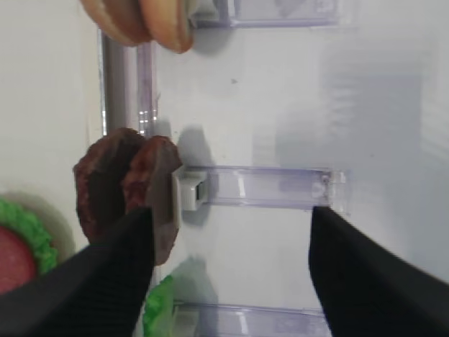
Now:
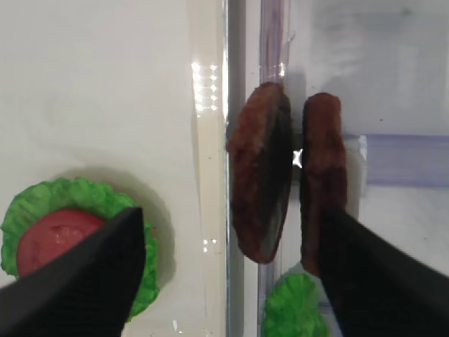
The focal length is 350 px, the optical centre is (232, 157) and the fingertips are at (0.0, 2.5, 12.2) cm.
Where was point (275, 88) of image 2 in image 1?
[121, 131]
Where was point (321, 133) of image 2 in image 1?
[137, 161]
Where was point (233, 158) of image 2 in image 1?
[75, 176]
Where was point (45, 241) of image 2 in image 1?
out of view
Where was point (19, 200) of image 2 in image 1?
out of view
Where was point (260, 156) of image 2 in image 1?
[91, 175]
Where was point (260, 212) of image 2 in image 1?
[96, 214]
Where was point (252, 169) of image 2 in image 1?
[84, 183]
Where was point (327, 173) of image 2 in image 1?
[131, 186]
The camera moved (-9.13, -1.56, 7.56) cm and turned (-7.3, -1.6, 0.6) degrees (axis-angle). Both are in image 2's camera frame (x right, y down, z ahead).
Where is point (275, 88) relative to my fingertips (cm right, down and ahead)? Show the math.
Match in image 1: (121, 131)
Lens distortion: small
Without the rotation = (121, 131) rotated by (7.3, 1.6, -0.6) degrees = (129, 87)
Parallax in x = 129 - 275 = -146 px
Pixels from centre = 129 - 232 = -103 px
Depth = (focal length × move right - pixels from centre × move ahead) / parallax = (350 × (-9.13) - (-103) × 7.56) / (-146) = (-3195.5 - (-778.68)) / (-146) = -2416.82 / (-146) = 16.6 cm
Right of the camera = (x - centre x) × depth / focal length = (275 - 232) × 16.6 / 350 = 2.0 cm
Down from the camera = (y - centre y) × depth / focal length = (88 - 157) × 16.6 / 350 = -3.3 cm
Offset = (right, down, depth) - fingertips = (2.0, -3.3, 16.6) - (0.0, 2.5, 12.2) = (2.0, -5.8, 4.4) cm
Between the fingers? no
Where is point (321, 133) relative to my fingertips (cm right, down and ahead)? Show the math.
Match in image 1: (137, 161)
Lens distortion: small
Without the rotation = (137, 161) rotated by (7.3, 1.6, -0.6) degrees = (147, 117)
Parallax in x = 147 - 321 = -174 px
Pixels from centre = 147 - 232 = -85 px
Depth = (focal length × move right - pixels from centre × move ahead) / parallax = (350 × (-9.13) - (-85) × 7.56) / (-174) = (-3195.5 - (-642.6)) / (-174) = -2552.9 / (-174) = 14.7 cm
Right of the camera = (x - centre x) × depth / focal length = (321 - 232) × 14.7 / 350 = 3.7 cm
Down from the camera = (y - centre y) × depth / focal length = (133 - 157) × 14.7 / 350 = -1.0 cm
Offset = (right, down, depth) - fingertips = (3.7, -1.0, 14.7) - (0.0, 2.5, 12.2) = (3.7, -3.5, 2.5) cm
Between the fingers? no
